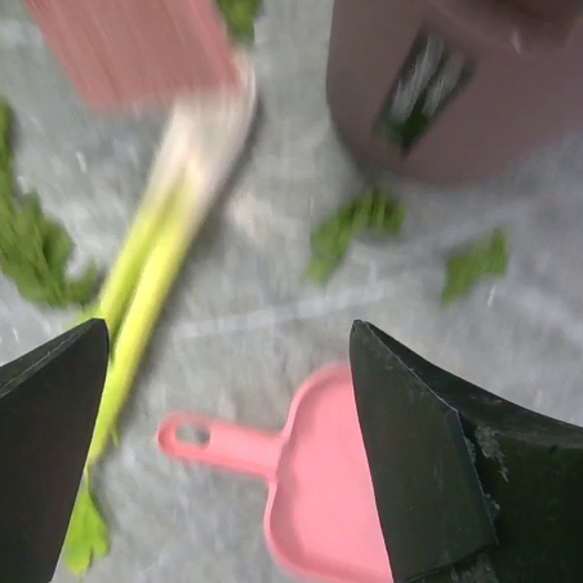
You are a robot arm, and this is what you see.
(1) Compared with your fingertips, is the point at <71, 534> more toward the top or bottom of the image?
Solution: bottom
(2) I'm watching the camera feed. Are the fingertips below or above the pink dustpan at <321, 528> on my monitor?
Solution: above
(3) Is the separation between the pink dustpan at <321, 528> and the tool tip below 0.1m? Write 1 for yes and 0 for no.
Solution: 0
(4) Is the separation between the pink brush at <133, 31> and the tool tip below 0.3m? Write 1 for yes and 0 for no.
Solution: 1
